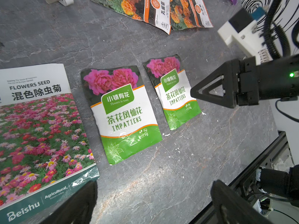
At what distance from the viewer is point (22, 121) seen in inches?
6.41

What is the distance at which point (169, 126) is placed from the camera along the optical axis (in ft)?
0.867

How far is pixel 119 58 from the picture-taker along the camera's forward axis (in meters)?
0.238

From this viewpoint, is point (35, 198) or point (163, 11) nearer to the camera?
point (35, 198)

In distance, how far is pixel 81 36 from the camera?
0.214 m

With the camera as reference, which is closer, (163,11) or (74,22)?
(74,22)

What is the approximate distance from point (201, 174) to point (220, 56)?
1.104ft

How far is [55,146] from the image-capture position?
0.572 feet

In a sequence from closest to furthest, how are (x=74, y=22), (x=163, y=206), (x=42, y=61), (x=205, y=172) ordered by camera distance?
(x=42, y=61) < (x=74, y=22) < (x=163, y=206) < (x=205, y=172)

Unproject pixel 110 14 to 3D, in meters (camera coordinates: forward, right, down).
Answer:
(0.243, -0.074, -0.174)

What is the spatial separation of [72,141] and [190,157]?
230 millimetres

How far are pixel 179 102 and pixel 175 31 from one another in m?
0.175

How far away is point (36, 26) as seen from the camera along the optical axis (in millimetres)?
188

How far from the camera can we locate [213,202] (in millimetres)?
91

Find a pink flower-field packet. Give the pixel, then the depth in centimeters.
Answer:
(28, 133), 16.4 centimeters

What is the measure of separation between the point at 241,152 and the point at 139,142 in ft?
1.082

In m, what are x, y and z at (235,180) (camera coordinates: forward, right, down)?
(0.339, 0.240, 0.179)

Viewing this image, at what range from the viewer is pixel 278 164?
1.453 feet
